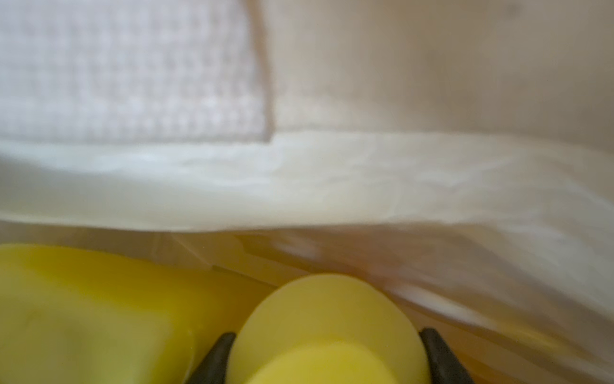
Input: Give me the depth of the spot at (204,347).
A) 13.9 cm
B) 8.5 cm
Output: B
Input: camera distance: the spot at (76,56) less than the spot at (420,368)?
A) No
B) Yes
Output: B
Input: Looking at this photo, is the spot at (55,26) farther from the camera than the spot at (182,350)?
A) No
B) Yes
Output: A
Input: how far the spot at (76,56) from the spot at (193,355)
A) 10.4 cm
B) 6.6 cm
C) 16.5 cm
Output: B
Input: Please give distance of the spot at (460,378) from the spot at (420,368).
Output: 0.9 cm
Input: How far is the spot at (55,26) located from the spot at (204,347)?
A) 3.2 cm
B) 7.0 cm
Output: B
Input: Is the spot at (193,355) less than 20 cm away from where the picture was taken?
A) No
B) Yes
Output: B
